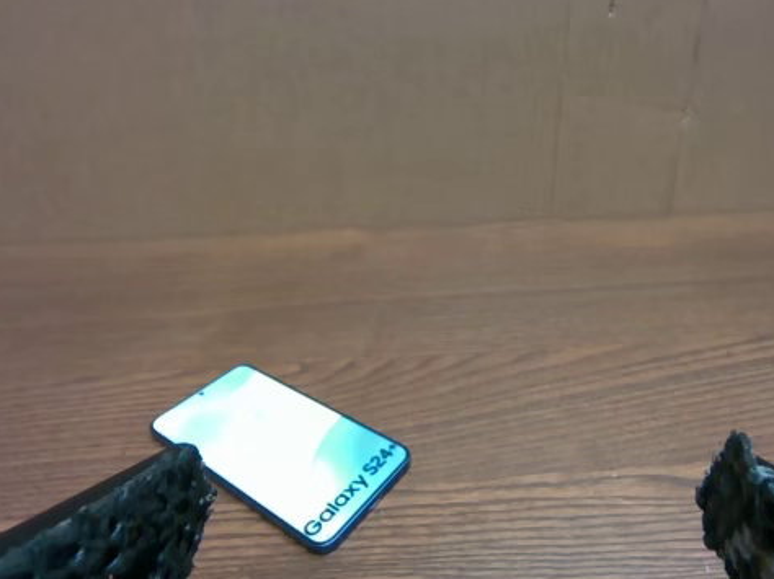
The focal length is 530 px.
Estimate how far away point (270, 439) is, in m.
0.316
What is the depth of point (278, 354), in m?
0.403
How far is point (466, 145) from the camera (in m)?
0.581
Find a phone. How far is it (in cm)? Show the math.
Pixel: (293, 455)
Edges: (242, 496), (315, 399)
Apparent size = sqrt((315 - 242)**2 + (496 - 399)**2) = 121 px
Real size ~ 7.1 cm
Depth = focal length * real size / apparent size = 530 * 7.1 / 121 = 31.1 cm
